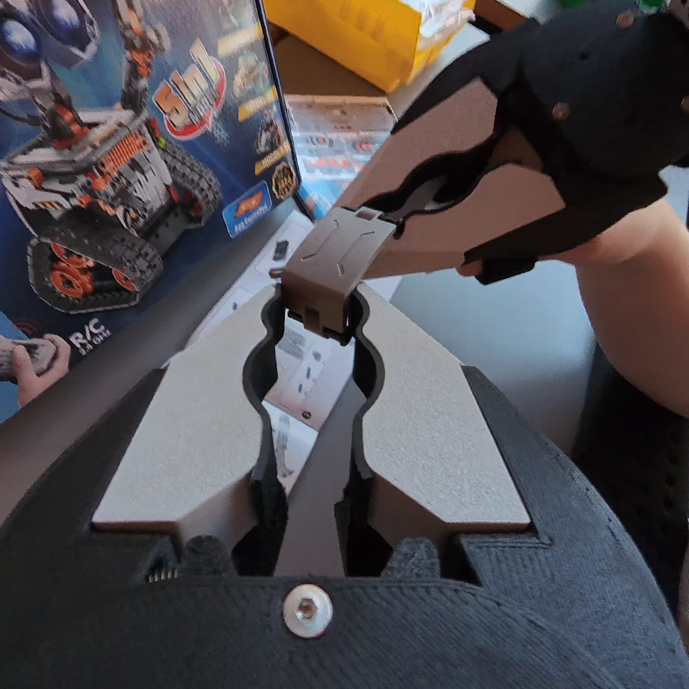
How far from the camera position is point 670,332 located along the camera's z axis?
0.325 m

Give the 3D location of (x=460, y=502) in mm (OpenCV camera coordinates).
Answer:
(18, 25, 69)

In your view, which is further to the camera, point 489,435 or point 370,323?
point 370,323

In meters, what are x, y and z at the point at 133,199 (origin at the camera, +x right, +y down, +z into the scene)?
(-0.137, -0.094, 0.255)

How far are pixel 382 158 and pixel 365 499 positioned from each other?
5.49 inches

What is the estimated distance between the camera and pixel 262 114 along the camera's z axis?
1.031 ft

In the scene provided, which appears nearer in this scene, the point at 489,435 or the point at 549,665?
the point at 549,665

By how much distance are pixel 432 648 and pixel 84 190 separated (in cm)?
27.4

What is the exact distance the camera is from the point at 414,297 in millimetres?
407

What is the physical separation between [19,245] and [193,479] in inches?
8.86

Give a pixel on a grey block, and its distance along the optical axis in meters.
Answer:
(333, 263), 0.128 meters

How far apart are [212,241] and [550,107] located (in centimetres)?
24.7

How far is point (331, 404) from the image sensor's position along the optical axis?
1.093ft

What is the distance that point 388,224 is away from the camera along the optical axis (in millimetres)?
137

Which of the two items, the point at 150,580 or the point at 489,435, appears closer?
the point at 150,580

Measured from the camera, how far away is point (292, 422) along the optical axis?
1.040ft

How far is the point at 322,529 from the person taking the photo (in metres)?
0.300

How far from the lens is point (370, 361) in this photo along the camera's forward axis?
100 mm
